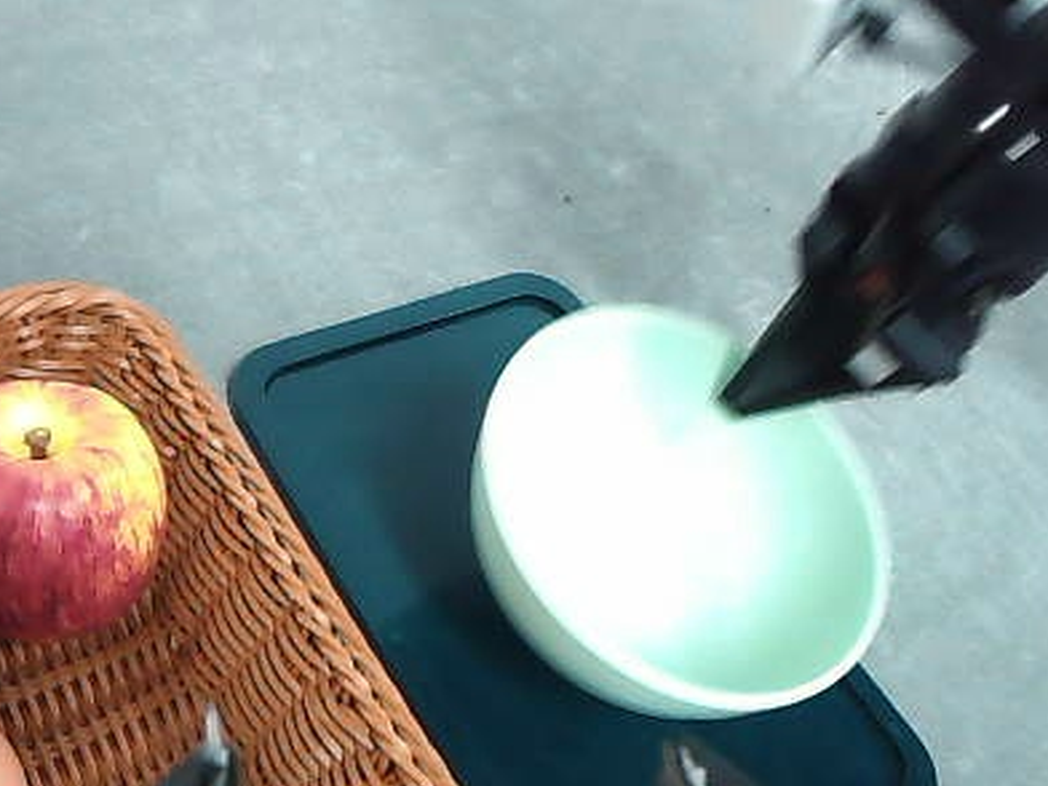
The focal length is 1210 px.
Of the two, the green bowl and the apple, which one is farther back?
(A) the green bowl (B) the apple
A
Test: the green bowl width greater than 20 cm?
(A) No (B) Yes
A
